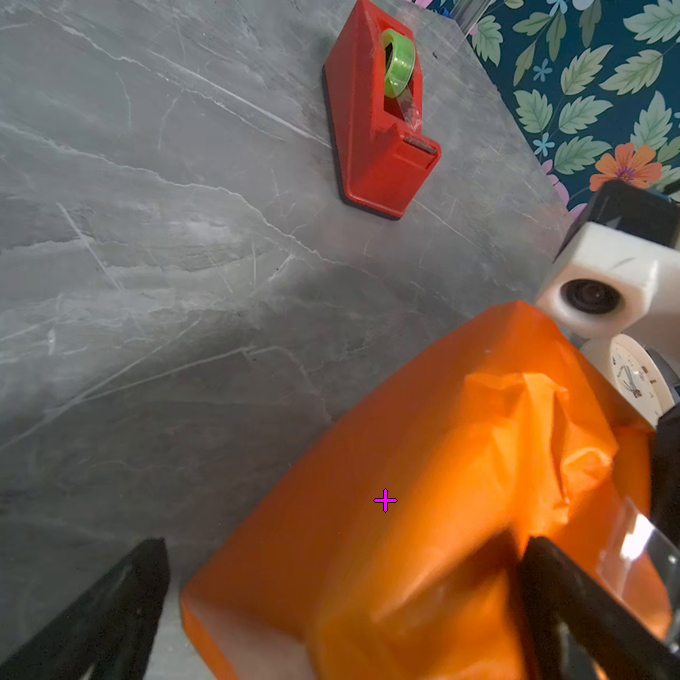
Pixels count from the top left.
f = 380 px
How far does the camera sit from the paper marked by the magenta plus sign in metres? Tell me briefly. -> Close to 0.094 m.
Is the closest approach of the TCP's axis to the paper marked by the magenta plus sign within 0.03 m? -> yes
